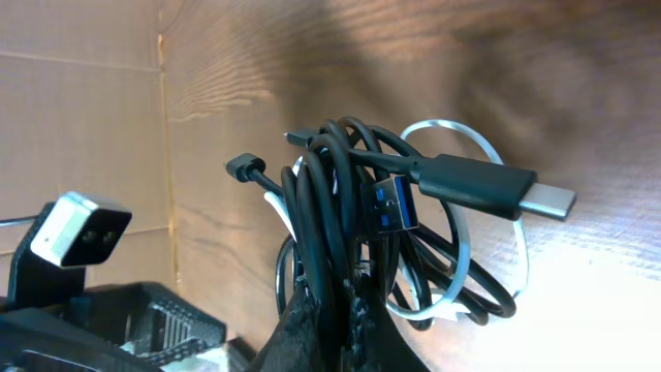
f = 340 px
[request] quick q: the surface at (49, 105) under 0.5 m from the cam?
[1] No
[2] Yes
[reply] 1
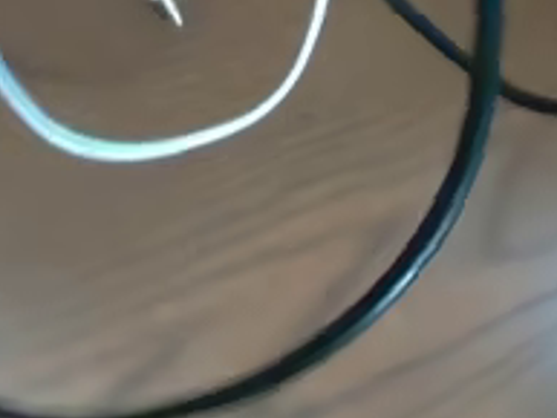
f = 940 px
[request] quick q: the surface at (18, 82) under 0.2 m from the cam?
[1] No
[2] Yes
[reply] 1
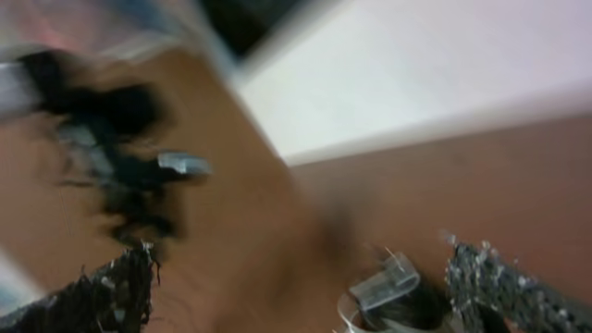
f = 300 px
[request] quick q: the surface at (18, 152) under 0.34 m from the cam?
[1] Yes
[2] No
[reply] 2
